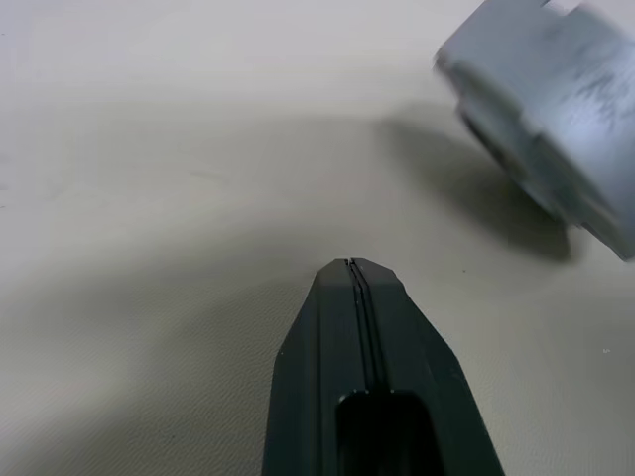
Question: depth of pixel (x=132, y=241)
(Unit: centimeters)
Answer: 10.5

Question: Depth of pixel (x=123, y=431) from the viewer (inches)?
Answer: 3.1

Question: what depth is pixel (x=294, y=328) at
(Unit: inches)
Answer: 2.9

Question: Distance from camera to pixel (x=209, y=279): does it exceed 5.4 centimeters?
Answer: Yes

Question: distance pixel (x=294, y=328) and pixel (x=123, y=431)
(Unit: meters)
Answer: 0.041

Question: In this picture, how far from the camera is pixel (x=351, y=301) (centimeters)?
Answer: 7.0

